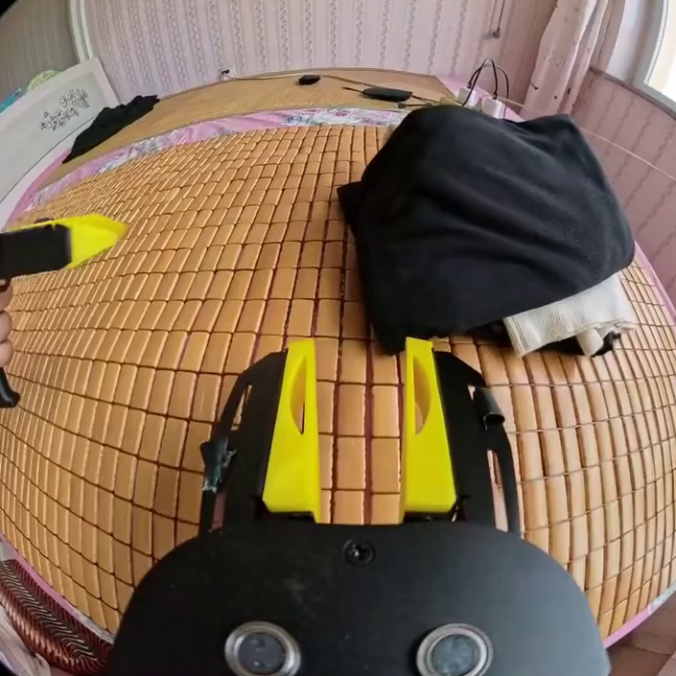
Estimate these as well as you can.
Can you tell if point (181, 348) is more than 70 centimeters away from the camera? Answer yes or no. No.
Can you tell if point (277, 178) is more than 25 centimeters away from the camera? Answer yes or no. Yes.
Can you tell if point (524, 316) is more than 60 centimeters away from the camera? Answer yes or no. No.
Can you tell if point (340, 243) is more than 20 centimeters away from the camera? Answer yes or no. Yes.
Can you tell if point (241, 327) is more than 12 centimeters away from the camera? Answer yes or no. Yes.
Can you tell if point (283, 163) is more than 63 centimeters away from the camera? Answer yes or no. No.
